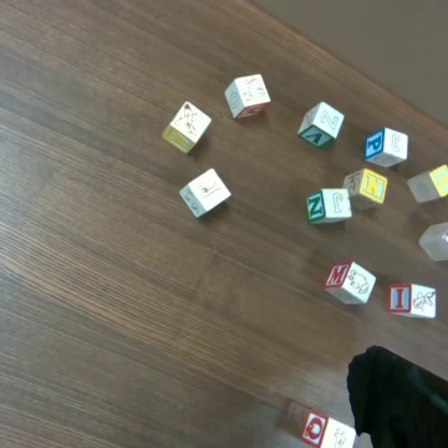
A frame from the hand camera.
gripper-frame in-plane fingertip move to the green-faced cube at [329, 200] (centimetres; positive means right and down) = [+15.7, +7.9]
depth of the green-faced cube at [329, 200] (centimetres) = 39.1
